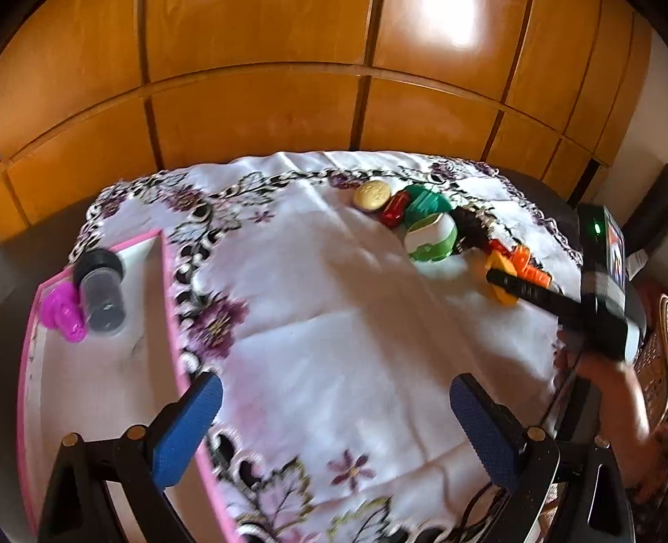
- Say the depth of the spot at pixel 294,291.
- The range from the camera to the spot at pixel 294,291 is 236 millimeters.
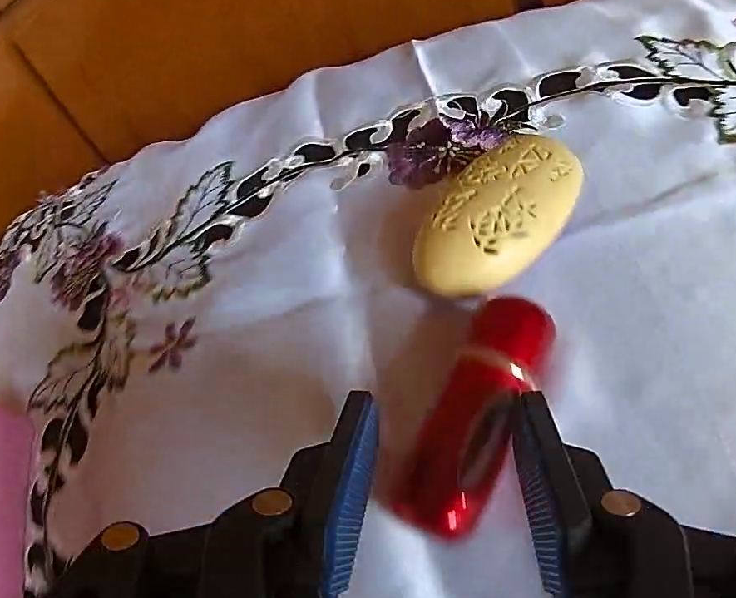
- Say the depth of the spot at pixel 562,227.
- The range from the camera to the spot at pixel 562,227 is 175 millimeters.
